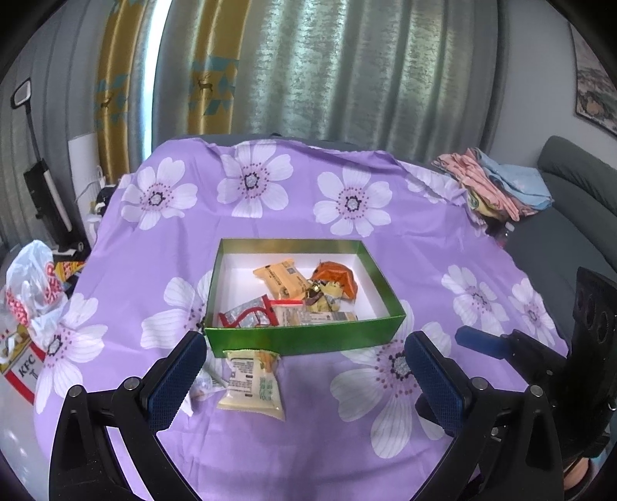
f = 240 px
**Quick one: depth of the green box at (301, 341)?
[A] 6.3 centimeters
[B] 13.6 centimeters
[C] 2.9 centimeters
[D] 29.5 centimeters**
[D] 29.5 centimeters

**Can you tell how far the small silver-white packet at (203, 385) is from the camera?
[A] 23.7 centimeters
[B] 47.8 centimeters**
[A] 23.7 centimeters

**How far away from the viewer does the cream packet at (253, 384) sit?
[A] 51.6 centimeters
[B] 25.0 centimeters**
[B] 25.0 centimeters

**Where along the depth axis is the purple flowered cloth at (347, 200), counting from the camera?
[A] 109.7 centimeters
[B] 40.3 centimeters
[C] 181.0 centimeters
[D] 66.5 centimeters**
[D] 66.5 centimeters

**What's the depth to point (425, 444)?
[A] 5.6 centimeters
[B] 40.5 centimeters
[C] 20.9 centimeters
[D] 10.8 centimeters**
[C] 20.9 centimeters

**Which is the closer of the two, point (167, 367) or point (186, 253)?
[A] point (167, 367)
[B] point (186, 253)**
[A] point (167, 367)

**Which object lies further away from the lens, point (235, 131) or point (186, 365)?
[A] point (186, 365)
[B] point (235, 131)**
[B] point (235, 131)

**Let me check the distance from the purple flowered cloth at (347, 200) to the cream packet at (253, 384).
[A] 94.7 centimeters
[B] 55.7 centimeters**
[B] 55.7 centimeters

